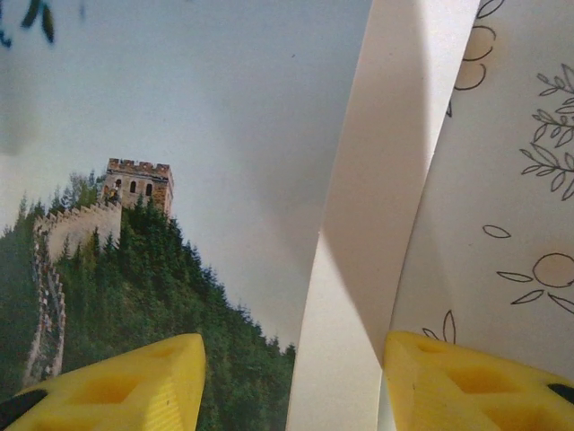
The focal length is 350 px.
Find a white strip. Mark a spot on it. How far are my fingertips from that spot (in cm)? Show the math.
Where the fingertips would meet: pixel (294, 348), depth: about 9.3 cm
White strip: pixel (415, 39), depth: about 9.5 cm
Ahead = object depth - fingertip depth = 9.5 - 9.3 = 0.2 cm
Right of the fingertips: about 3.3 cm
Down from the fingertips: about -8.4 cm
Distance = sqrt(ahead^2 + right^2 + down^2) = sqrt(0.2^2 + 3.3^2 + (-8.4)^2) = 9.0 cm
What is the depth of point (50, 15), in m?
0.179
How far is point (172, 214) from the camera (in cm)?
13.5
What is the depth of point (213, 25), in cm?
12.9
